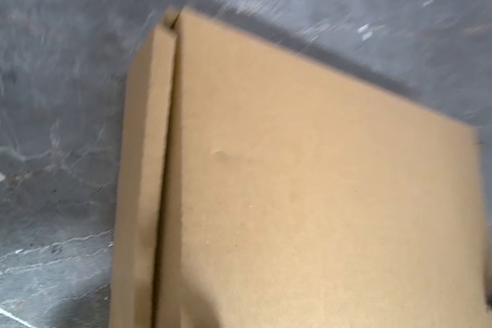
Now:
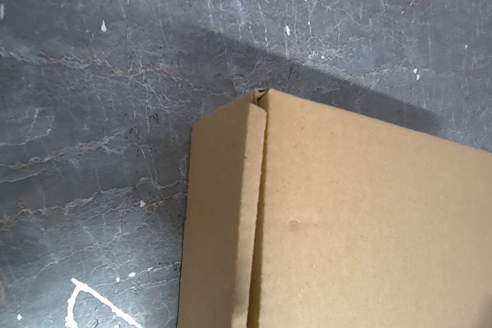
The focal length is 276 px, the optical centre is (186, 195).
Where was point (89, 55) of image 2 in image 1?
out of view
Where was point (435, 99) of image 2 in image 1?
[389, 61]
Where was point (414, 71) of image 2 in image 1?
[362, 28]
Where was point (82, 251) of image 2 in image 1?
out of view
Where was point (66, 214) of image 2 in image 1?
out of view
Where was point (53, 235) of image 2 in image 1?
out of view
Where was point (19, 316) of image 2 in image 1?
out of view
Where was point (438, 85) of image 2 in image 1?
[393, 45]
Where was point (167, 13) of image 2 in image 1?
out of view
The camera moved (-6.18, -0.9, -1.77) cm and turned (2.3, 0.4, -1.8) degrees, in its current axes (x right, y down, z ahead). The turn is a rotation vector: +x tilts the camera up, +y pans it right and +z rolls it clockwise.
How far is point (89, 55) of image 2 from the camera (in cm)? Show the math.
Same point in image 1: out of view, so can't triangulate
Depth ≈ 12.6 cm
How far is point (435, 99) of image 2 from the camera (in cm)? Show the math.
Same point in image 1: (389, 61)
Lens distortion: small, but non-square pixels can throw off triangulation
Depth ≈ 27.4 cm
